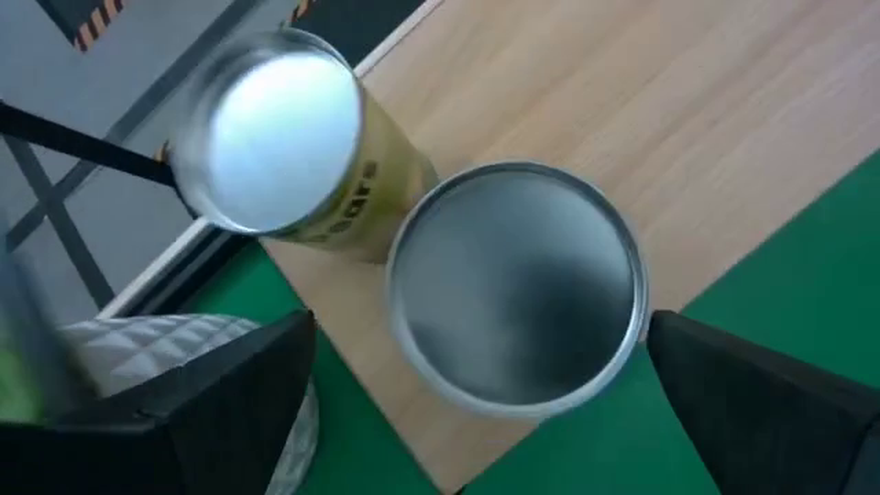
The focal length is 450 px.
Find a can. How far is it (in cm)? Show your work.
Location: (300, 167)
Edge pixels: (246, 233), (355, 74)
Size in pixels = sqrt((355 - 246)**2 + (233 - 74)**2) = 193 px
Physical size ~ 5.9 cm
Depth = focal length * physical size / size in pixels = 450 * 5.9 / 193 = 13.8 cm
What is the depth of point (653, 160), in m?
0.21
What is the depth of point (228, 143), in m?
0.14
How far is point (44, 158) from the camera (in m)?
1.40
